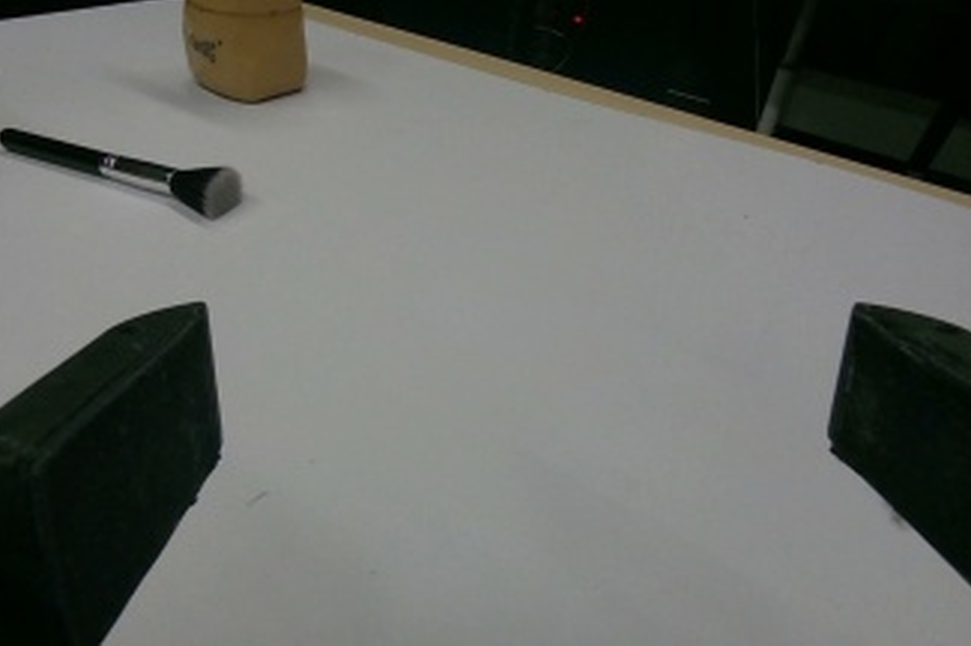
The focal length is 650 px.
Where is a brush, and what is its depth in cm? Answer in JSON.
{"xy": [201, 189], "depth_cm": 30.3}
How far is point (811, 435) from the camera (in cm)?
22.1
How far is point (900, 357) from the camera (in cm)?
7.8
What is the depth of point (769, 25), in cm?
158.7
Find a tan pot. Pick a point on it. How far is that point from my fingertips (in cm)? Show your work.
Where the fingertips would meet: pixel (519, 324), depth ≈ 11.2 cm
Tan pot: pixel (243, 1), depth ≈ 39.7 cm
Forward = object depth − fingertip depth = 39.7 − 11.2 = 28.5 cm
Right of the fingertips ≈ -14.7 cm
Down from the fingertips ≈ -18.1 cm
Straight-line distance = √(forward² + right² + down²) = √(28.5² + (-14.7)² + (-18.1)²) = 36.8 cm
